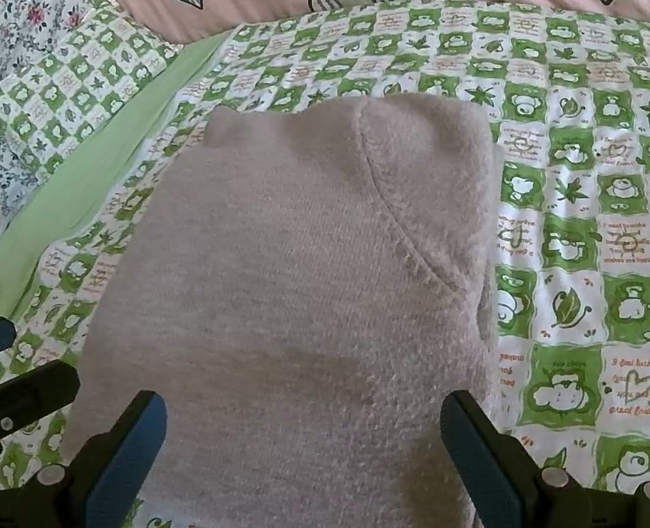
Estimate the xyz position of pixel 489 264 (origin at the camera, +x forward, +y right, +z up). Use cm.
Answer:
(18.3, 8.0, 0.1)

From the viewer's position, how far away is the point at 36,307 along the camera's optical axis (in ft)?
1.037

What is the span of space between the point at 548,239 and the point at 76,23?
0.816m

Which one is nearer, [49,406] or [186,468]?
[49,406]

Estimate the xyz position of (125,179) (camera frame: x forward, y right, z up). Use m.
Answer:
(0.421, -0.235, 0.103)

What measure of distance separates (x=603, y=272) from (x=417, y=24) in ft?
1.132

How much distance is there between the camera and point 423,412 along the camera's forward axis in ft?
0.444

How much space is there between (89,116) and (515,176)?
0.631 m

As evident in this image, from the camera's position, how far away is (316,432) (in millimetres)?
145

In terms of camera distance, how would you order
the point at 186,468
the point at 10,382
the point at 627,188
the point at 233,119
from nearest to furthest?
the point at 10,382, the point at 186,468, the point at 627,188, the point at 233,119

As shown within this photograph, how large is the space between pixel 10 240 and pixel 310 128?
46.4 centimetres

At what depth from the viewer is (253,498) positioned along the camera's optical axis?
136 mm

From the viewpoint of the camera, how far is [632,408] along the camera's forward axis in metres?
0.131

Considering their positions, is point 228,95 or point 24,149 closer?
point 228,95

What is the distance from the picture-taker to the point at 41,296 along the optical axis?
322mm

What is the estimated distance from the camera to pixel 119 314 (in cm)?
19.5

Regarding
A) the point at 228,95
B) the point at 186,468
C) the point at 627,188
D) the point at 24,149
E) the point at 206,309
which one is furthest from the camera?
the point at 24,149

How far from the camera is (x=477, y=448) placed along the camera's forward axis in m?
0.082

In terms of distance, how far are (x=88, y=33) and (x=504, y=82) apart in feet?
2.185

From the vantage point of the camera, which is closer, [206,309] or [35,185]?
[206,309]

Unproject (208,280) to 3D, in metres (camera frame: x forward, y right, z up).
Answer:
(0.188, -0.057, -0.007)

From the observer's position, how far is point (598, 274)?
189mm

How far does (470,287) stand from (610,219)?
0.134 metres
